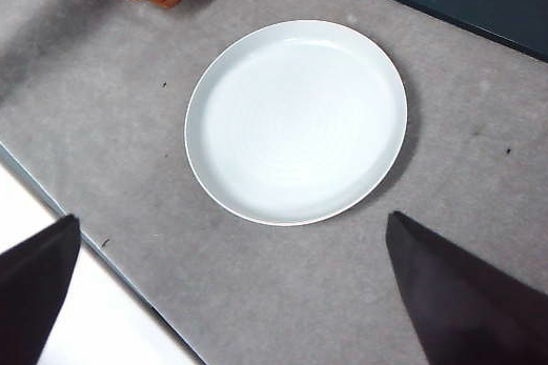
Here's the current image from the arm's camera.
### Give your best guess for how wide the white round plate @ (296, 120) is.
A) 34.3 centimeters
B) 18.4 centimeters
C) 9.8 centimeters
B

